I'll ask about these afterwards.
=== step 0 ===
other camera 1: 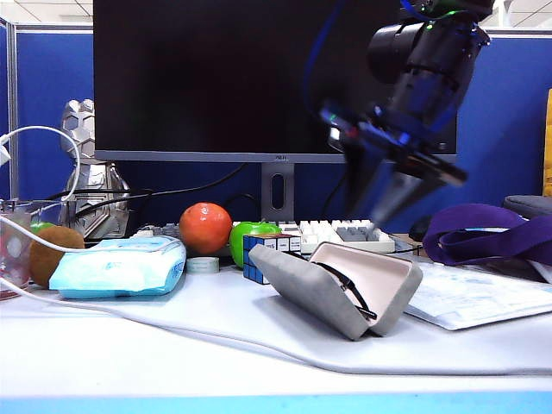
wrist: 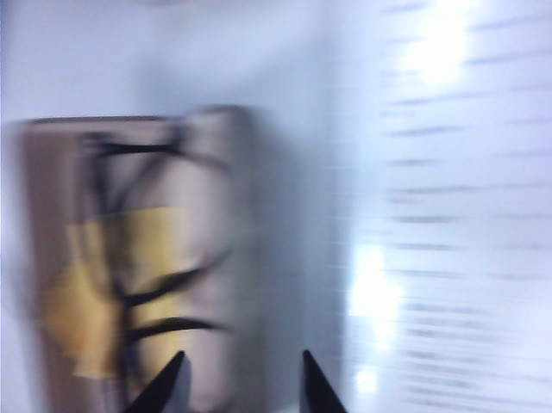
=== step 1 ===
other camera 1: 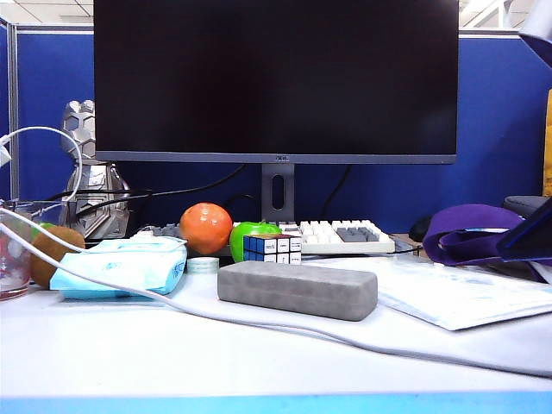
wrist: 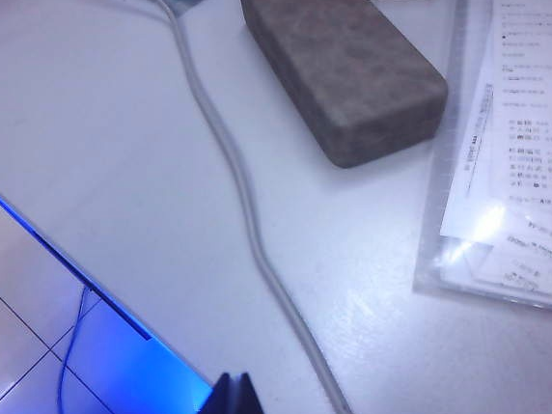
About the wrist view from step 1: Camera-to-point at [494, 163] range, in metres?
I'd estimate 0.214 m.
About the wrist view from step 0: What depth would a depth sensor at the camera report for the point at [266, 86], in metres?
Roughly 0.160 m.
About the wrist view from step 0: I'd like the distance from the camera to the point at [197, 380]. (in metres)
Its depth is about 0.164 m.
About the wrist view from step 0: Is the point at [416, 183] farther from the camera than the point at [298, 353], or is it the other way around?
I think the point at [298, 353].
